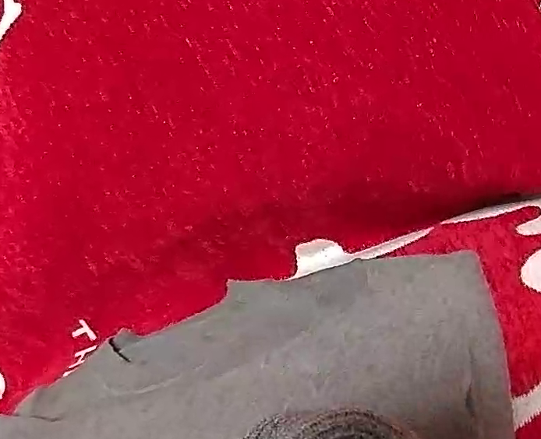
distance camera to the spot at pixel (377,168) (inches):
12.3
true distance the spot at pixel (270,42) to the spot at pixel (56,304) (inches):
12.2
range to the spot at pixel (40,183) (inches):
14.6
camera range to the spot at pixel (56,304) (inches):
16.8
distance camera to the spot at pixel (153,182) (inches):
13.8
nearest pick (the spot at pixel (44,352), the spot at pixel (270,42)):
spot at pixel (270,42)
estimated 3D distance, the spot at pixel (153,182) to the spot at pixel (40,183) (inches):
4.2
